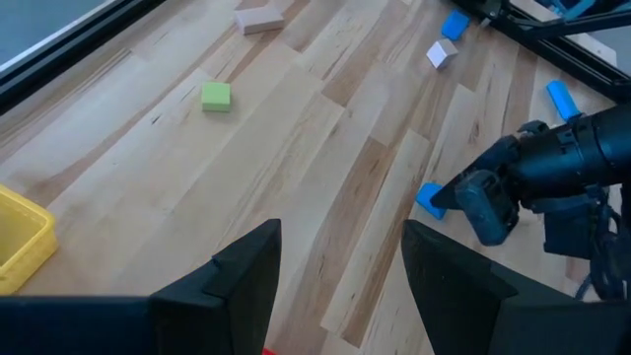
Reading the photo row by row from the top, which of the light green block near <215, 90> or the plain tan block near <261, 19> would you reach first? the plain tan block
Suppose the picture is shown in a mirror. Does the light green block near <215, 90> then appear on the right? yes
Sorting by position in the frame with the lowest in the image listed first, which of the light green block near <215, 90> or the plain tan block near <261, 19> comes first? the light green block
